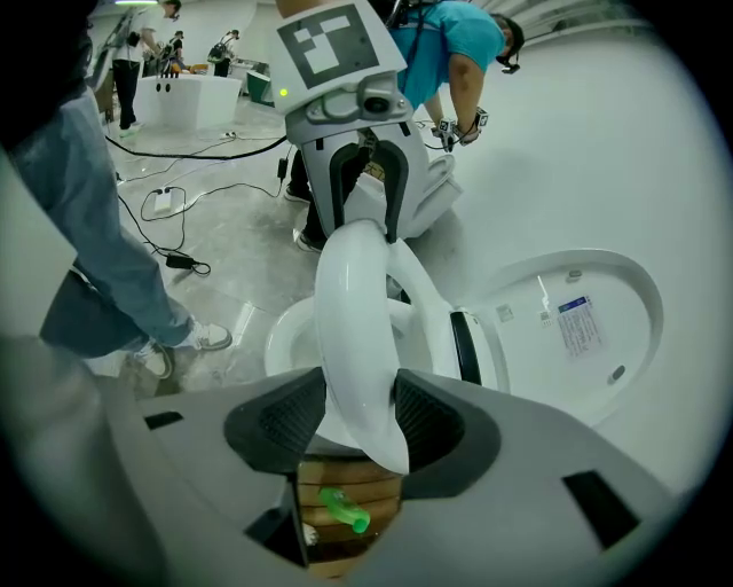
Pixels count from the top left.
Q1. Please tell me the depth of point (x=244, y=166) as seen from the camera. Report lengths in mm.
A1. Approx. 1105 mm

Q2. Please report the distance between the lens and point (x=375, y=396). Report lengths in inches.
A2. Approx. 4.0 in

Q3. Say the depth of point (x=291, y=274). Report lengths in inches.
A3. Approx. 34.1 in

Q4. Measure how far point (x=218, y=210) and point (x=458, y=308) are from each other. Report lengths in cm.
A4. Approx. 131.4 cm

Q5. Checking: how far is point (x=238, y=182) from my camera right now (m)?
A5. Approx. 0.993 m

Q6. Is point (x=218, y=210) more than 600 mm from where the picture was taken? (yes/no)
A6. Yes

